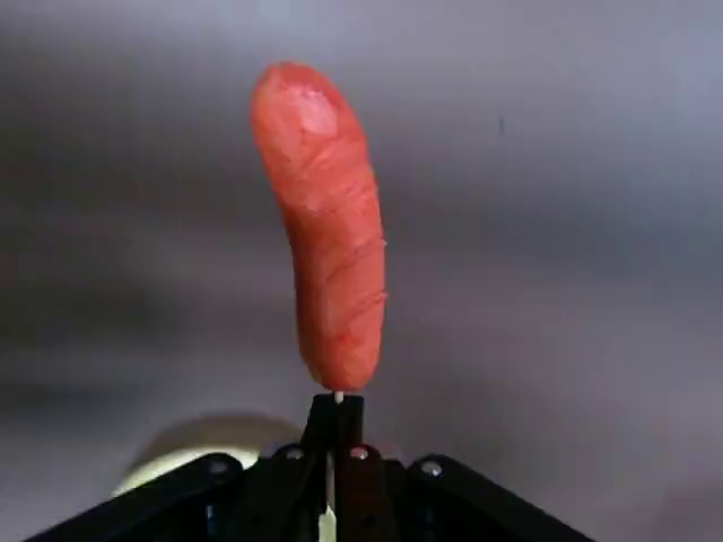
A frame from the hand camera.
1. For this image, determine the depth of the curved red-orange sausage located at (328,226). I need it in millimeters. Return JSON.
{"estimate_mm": 109}
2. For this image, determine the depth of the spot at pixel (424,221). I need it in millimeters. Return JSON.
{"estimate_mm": 297}
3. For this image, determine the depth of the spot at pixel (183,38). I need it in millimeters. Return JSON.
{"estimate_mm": 274}
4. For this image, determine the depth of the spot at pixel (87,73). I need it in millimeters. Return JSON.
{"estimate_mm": 278}
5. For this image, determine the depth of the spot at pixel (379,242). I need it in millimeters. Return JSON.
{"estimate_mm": 117}
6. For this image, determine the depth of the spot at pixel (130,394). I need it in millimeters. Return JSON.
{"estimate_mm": 321}
